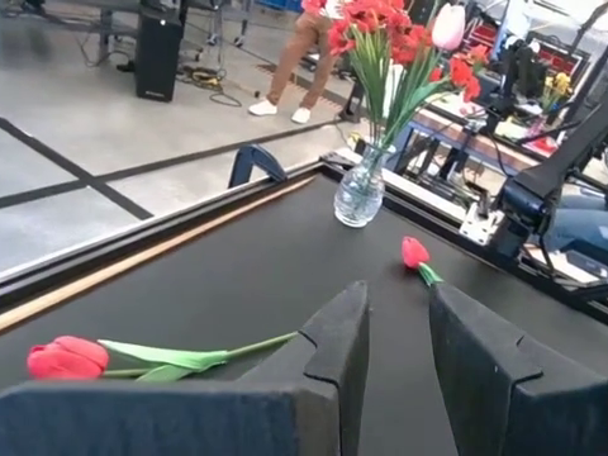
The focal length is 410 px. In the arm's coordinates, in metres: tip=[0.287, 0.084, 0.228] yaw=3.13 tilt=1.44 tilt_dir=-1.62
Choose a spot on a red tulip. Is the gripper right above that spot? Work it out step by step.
Red tulip: pixel (66, 360)
Going straight down, the gripper lands: below the picture
Offset right in the picture: about -0.160 m
Offset up in the picture: about 0.118 m
Picture right, in the arm's axes = (cos(yaw), sin(yaw)) = (cos(3.13), sin(3.13)) = (-1.000, 0.012)
Picture up, in the arm's axes = (-sin(yaw), cos(yaw)) = (-0.012, -1.000)
Move = offset right * picture right + offset up * picture up = -0.160 * (-1.000, 0.012) + 0.118 * (-0.012, -1.000) = (0.159, -0.120) m
Goal = tip + move = (0.287, 0.084) + (0.159, -0.120) = (0.446, -0.036) m
Length of the move = sqrt(0.159^2 + (-0.120)^2) = 0.199 m
Lined up (within 0.02 m)? 0.199 >= 0.02, so no
